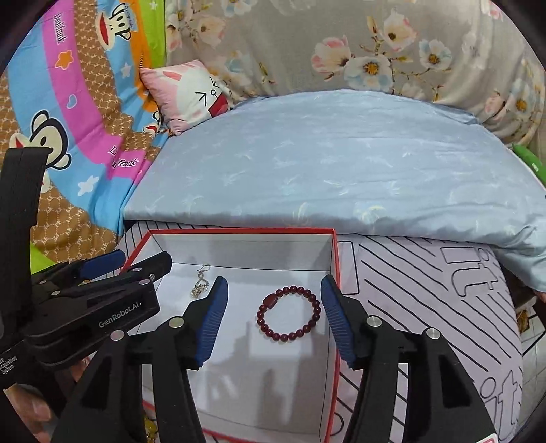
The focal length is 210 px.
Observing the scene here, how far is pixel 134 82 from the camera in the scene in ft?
1.723

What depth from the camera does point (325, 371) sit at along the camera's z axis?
15.3cm

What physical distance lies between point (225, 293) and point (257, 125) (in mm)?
579

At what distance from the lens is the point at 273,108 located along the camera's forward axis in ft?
2.386

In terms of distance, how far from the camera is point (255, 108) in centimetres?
76.4

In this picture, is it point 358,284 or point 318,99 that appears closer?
point 358,284

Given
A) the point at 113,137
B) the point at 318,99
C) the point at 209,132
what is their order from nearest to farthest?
the point at 113,137
the point at 209,132
the point at 318,99

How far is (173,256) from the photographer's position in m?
0.268

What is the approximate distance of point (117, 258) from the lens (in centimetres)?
16.8

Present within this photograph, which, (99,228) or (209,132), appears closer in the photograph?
(99,228)

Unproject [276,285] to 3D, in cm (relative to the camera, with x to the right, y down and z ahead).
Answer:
(0.3, 6.2, 23.2)

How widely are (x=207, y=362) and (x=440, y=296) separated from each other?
25.8cm

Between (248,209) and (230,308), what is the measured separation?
132mm

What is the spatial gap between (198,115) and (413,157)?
0.772m

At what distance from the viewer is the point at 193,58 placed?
73.5cm

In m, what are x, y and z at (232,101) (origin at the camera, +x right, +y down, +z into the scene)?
(-0.203, -0.635, 0.894)

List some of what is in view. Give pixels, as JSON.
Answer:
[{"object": "dark red bead bracelet", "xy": [289, 313]}]

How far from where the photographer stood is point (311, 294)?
0.690 feet
